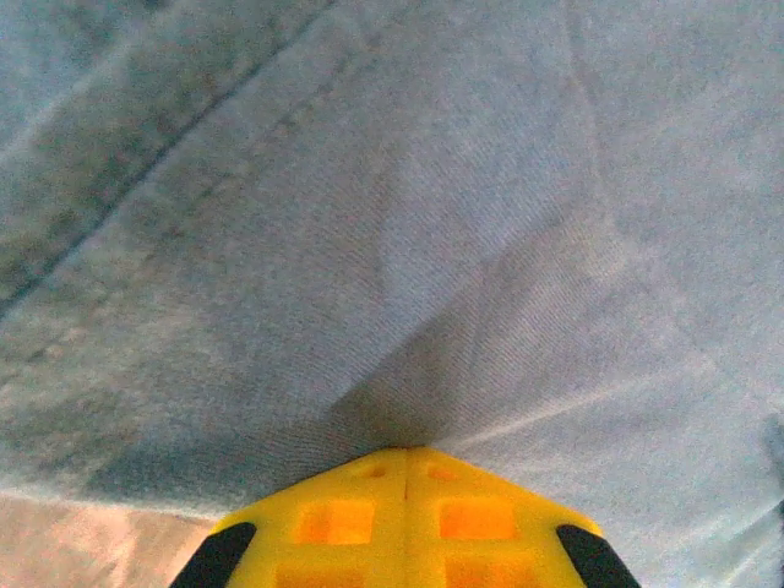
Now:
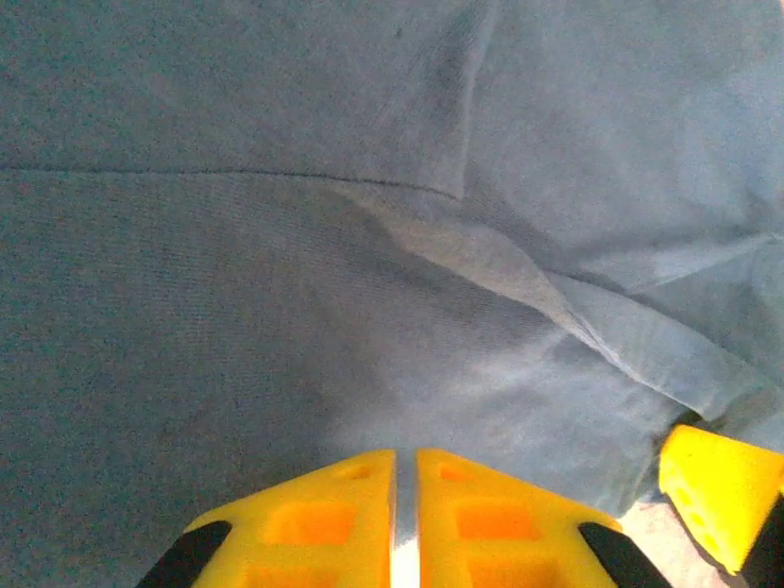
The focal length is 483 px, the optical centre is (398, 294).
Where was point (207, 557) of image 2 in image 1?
on the gripper
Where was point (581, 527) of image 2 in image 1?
on the gripper
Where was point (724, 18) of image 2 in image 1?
out of view
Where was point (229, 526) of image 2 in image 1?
on the gripper
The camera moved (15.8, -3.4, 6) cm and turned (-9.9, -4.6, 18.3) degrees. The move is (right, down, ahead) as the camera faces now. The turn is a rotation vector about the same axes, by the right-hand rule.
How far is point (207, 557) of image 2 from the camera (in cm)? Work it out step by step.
Same point in image 1: it moves with the camera, so can't triangulate
Depth by eye ≈ 5.6 cm
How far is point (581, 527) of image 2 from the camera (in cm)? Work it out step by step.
Same point in image 1: it moves with the camera, so can't triangulate
Depth by eye ≈ 6.2 cm
